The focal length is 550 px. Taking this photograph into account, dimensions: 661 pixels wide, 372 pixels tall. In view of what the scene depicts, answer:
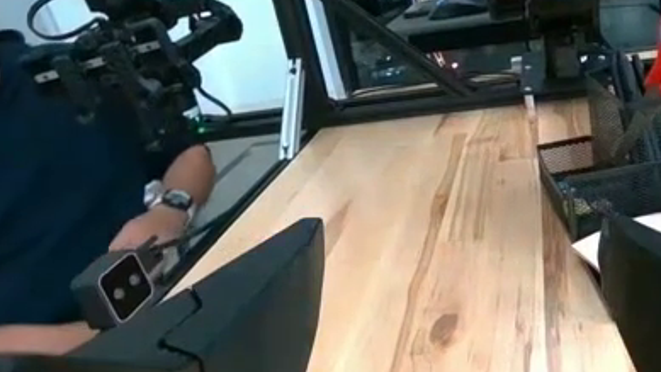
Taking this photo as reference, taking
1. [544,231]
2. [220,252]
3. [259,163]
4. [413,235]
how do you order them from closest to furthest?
[544,231] < [413,235] < [220,252] < [259,163]

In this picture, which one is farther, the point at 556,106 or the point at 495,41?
the point at 495,41

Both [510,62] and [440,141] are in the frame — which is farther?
[510,62]

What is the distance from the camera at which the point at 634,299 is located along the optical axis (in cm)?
8.7

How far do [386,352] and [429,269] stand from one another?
0.09 m

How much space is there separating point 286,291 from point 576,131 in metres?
0.57

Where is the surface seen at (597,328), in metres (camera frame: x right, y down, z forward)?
(0.164, 0.089, 0.325)

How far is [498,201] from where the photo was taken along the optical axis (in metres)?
0.49

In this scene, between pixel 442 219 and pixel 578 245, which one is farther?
pixel 442 219

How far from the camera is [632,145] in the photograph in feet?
1.34

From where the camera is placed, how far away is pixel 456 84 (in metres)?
0.73

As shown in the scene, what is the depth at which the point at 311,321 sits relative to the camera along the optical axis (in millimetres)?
99

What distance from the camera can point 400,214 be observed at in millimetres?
518

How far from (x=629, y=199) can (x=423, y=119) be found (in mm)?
372

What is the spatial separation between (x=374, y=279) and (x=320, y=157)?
0.972 ft

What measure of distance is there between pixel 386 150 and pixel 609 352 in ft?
1.32

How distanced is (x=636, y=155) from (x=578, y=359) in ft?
0.63

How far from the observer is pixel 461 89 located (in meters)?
0.73

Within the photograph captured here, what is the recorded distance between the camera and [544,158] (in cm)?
53.1

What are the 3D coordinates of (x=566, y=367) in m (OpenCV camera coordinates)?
(0.136, 0.105, 0.307)

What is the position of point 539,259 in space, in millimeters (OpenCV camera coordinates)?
(158, 55, 402)

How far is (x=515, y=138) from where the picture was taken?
60.5 cm

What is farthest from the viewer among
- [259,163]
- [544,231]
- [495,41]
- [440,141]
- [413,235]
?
[495,41]
